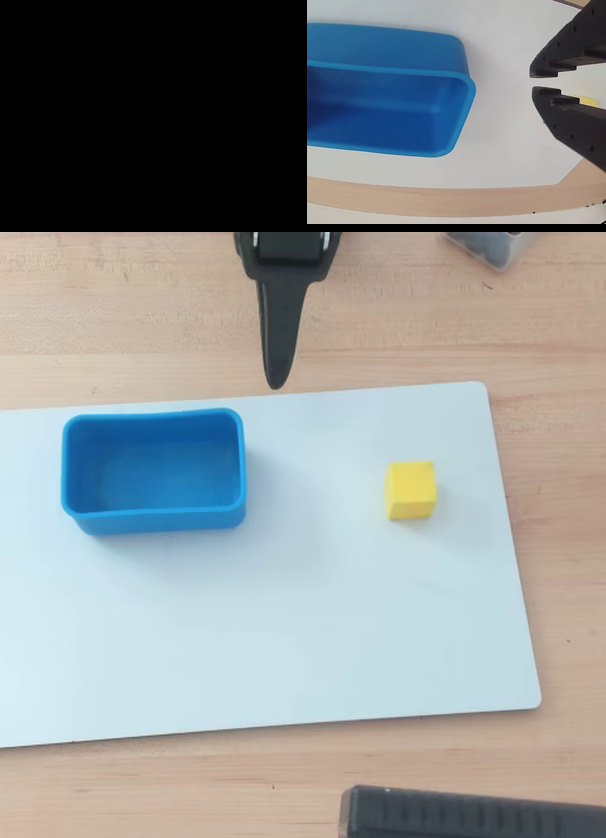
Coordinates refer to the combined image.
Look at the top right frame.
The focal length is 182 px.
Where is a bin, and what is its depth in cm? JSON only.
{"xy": [386, 93], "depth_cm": 26.7}
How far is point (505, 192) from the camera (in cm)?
43.3
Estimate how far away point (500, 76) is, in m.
0.264
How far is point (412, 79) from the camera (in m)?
0.255
